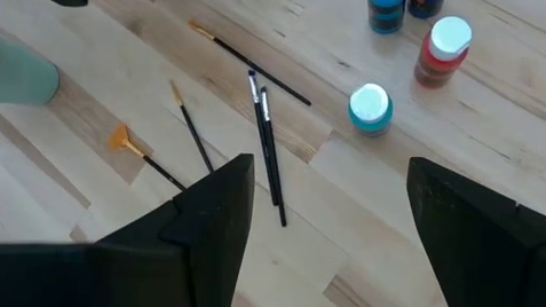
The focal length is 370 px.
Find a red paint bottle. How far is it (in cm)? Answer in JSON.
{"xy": [443, 52], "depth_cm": 26.1}
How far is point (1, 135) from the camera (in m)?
0.455
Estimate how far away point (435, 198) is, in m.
0.088
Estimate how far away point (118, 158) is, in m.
0.412
